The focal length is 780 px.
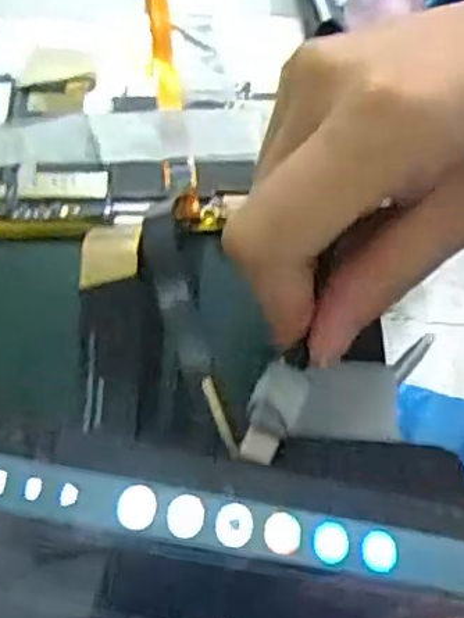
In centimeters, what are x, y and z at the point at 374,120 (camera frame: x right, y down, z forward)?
(2.8, -3.8, 15.3)

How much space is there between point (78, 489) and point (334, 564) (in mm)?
54

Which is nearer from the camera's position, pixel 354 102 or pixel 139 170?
pixel 354 102

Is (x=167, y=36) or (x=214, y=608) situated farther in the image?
(x=167, y=36)

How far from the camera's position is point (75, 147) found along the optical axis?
236 mm

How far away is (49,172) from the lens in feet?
0.761

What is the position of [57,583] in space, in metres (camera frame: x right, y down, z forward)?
(-0.034, 0.053, 0.156)

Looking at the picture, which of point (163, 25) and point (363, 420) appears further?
point (163, 25)

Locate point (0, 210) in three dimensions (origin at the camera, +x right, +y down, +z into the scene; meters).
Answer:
(-0.067, -0.029, 0.227)

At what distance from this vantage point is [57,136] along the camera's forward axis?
238 millimetres

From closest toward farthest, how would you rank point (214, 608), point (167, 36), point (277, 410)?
point (214, 608)
point (277, 410)
point (167, 36)

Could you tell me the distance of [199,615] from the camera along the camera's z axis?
0.507 feet

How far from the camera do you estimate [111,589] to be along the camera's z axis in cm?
15.6

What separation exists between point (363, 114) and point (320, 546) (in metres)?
0.088

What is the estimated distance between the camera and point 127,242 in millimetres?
193

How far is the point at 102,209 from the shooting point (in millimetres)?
227

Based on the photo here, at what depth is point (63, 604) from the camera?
0.154 meters

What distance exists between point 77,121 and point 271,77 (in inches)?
2.63

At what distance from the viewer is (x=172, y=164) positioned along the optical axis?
0.764ft

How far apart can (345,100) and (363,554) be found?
0.093m

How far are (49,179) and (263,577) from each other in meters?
0.131

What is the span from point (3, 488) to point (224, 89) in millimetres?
149

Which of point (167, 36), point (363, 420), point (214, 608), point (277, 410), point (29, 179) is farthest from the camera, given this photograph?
point (167, 36)
